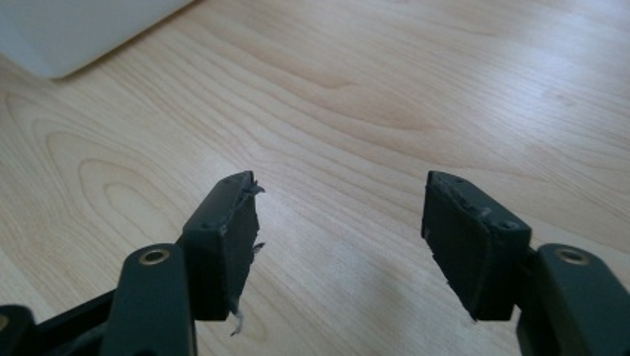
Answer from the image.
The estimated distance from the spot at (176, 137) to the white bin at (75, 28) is 3 in.
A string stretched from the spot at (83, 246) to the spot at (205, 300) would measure 4 in.
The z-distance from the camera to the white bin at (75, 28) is 7 in.
